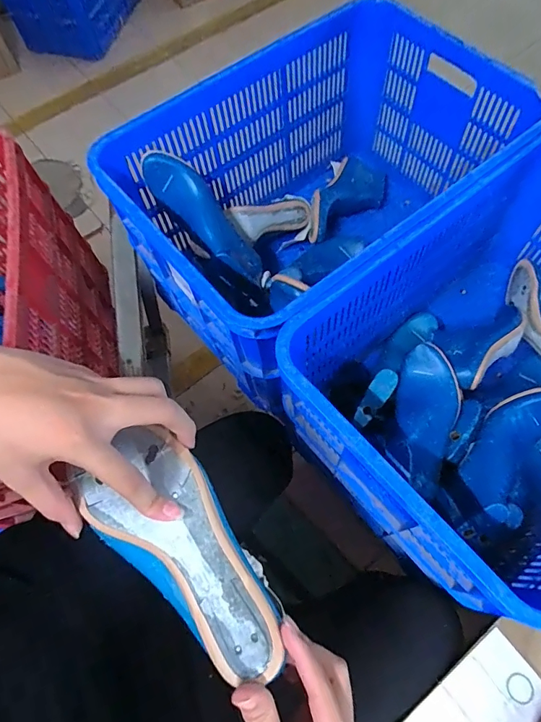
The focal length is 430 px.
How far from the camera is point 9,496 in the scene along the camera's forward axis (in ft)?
2.447

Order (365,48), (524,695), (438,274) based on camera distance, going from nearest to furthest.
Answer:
(524,695) → (438,274) → (365,48)

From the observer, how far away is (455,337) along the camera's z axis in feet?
2.438

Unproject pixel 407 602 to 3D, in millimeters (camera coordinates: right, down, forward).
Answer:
(182, 320, 533)

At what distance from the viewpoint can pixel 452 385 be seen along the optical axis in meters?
0.649

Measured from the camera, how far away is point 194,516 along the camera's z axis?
322 mm

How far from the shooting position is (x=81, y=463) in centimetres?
28.3

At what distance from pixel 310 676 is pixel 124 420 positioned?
229 millimetres

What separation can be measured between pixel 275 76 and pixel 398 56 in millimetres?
256

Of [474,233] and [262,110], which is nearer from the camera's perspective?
[474,233]

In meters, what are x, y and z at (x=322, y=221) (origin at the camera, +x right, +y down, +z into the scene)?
(0.112, -0.286, 0.916)

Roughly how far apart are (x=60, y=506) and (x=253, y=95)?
0.745 metres

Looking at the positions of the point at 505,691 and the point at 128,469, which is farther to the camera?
the point at 505,691

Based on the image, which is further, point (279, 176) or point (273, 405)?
point (279, 176)

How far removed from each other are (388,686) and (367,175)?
37.17 inches

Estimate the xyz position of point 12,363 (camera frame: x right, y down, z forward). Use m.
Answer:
(-0.168, 0.004, 0.293)

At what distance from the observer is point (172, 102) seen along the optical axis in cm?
70.4

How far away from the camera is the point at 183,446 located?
348 mm

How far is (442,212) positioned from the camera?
57.4 cm

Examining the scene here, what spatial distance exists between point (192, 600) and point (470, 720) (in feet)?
1.251

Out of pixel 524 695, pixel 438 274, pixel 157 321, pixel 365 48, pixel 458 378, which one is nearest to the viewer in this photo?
pixel 524 695

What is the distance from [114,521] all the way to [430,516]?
0.290m

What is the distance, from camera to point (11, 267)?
0.680m
